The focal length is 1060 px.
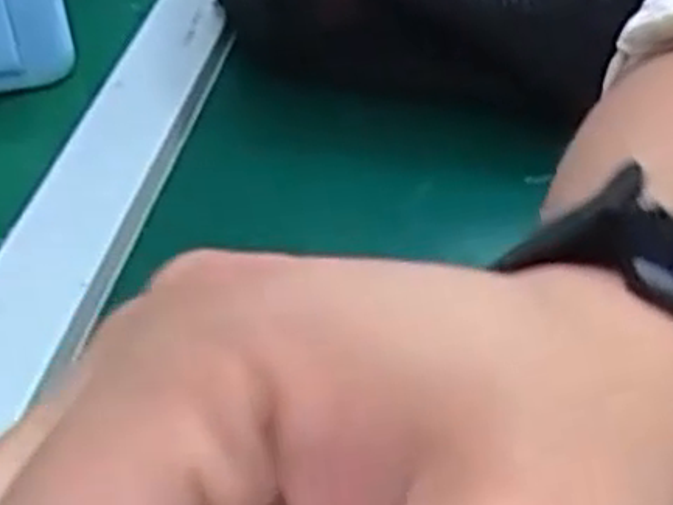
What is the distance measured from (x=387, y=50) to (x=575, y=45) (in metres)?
0.090

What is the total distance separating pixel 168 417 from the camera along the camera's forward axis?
0.394ft

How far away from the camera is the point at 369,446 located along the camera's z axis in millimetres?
125

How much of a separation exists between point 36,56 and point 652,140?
0.975 ft

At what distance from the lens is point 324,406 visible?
12.4 centimetres

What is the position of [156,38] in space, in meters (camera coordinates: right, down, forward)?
(-0.083, -0.102, 0.516)

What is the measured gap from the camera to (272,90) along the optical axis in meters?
0.513

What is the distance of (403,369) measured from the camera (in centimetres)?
12.5

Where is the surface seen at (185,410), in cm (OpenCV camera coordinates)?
(-1.6, 1.7, 12.0)

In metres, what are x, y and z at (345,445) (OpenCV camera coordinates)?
(0.002, 0.022, 0.125)

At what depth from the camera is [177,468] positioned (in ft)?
0.392

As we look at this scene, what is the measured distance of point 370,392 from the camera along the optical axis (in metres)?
0.124

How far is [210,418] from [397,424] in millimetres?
21

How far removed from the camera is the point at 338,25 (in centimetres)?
48.5

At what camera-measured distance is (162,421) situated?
0.120 m
